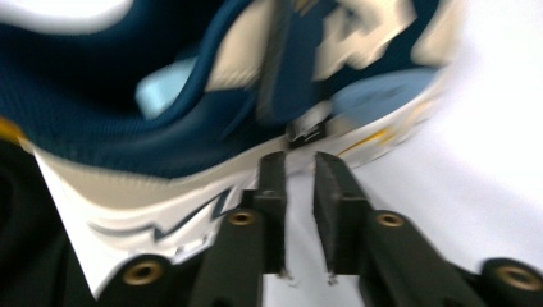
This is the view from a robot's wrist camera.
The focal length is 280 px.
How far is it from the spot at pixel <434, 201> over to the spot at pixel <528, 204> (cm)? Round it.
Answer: 4 cm
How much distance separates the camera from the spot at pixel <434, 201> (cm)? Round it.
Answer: 16 cm
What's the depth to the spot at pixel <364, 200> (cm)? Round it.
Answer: 7 cm
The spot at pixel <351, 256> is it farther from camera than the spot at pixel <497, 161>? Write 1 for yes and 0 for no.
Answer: 0
